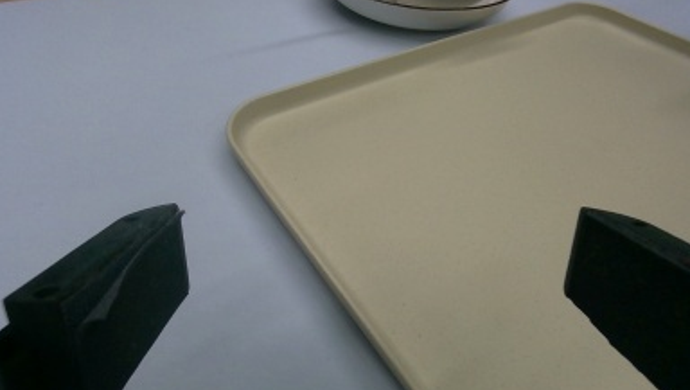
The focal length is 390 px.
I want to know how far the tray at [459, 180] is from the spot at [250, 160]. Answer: 4.5 inches
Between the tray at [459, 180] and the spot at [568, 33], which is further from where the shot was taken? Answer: the spot at [568, 33]
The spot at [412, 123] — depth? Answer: 9.6 inches
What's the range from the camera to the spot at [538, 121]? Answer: 10.1 inches
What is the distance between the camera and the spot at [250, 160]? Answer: 8.2 inches
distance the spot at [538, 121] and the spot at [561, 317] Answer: 5.5 inches
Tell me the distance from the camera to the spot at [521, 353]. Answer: 6.0 inches
